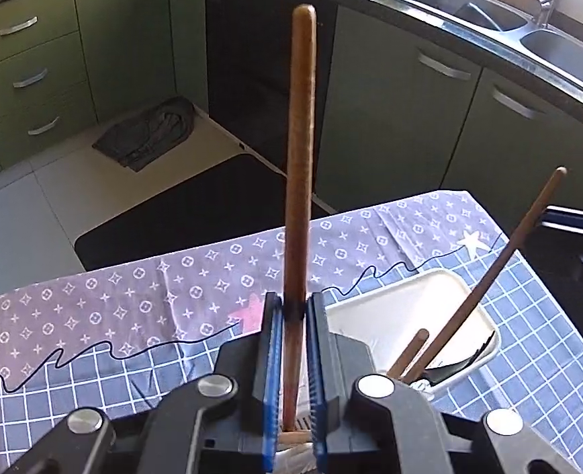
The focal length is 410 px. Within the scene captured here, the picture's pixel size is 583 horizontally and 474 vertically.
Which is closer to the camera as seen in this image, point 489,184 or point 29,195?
point 489,184

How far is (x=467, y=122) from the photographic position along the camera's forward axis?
0.812m

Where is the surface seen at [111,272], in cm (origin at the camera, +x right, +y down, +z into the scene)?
(-18.6, 3.9, 39.9)

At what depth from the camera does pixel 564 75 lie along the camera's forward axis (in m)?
0.645

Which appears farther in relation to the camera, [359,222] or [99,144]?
[99,144]

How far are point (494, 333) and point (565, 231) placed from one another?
0.322 ft

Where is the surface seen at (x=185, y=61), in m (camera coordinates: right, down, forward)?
(-0.450, -0.734, 1.595)

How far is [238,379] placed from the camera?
0.286 ft

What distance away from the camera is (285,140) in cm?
137.6

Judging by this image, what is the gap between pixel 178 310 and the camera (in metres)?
0.377

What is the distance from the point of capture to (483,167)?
83.7 centimetres

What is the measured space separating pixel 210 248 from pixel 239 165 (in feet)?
3.953

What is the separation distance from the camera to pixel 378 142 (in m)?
1.053

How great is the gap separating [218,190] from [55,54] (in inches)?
32.70

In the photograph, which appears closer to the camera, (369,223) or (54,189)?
(369,223)

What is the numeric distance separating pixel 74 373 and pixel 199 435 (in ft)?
1.062

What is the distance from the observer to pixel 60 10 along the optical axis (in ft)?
3.754
